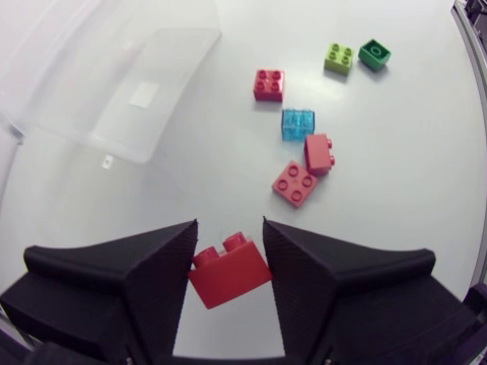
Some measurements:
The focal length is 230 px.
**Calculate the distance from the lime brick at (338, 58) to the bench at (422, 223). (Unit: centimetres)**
20.6cm

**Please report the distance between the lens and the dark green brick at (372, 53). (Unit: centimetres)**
21.6cm

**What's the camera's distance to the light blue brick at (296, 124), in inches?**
8.0in

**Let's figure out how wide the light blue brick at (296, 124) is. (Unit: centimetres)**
3.2cm

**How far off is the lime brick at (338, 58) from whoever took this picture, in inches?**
8.9in

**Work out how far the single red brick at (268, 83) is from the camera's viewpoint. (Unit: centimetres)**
23.5cm

